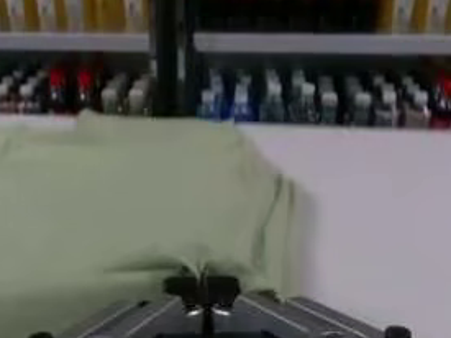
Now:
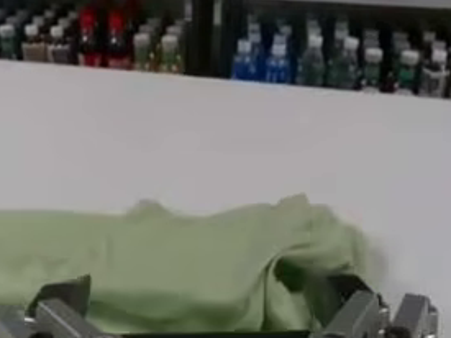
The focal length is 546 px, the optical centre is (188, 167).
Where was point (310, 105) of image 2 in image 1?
[274, 141]
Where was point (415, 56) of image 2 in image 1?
[368, 99]
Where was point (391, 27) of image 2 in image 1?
[343, 72]
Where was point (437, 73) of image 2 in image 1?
[388, 113]
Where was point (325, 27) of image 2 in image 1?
[283, 75]
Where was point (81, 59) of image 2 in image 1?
[50, 113]
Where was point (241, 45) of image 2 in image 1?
[205, 95]
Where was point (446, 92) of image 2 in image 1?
[399, 131]
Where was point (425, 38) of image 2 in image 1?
[375, 82]
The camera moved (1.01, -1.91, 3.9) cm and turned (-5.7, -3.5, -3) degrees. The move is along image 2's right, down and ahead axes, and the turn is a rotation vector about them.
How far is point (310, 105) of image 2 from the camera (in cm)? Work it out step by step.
In image 1: (274, 141)
Lens distortion: small
Corrected for the turn = (274, 141) rotated by (5.7, 3.5, 3) degrees = (312, 91)
Parallax in y = 91 - 105 = -14 px
Pixels from centre = 91 - 167 = -76 px
Depth = (focal length · move down - pixels from centre · move ahead) / parallax = (546 · (-1.91) - (-76) · 3.9) / (-14) = (-1042.86 - (-296.4)) / (-14) = -746.46 / (-14) = 53.3 cm
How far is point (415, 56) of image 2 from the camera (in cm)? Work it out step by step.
In image 1: (368, 99)
Lens distortion: small
Corrected for the turn = (368, 99) rotated by (5.7, 3.5, 3) degrees = (414, 52)
Parallax in y = 52 - 56 = -4 px, too small to triangulate
Depth ≈ 122.1 cm
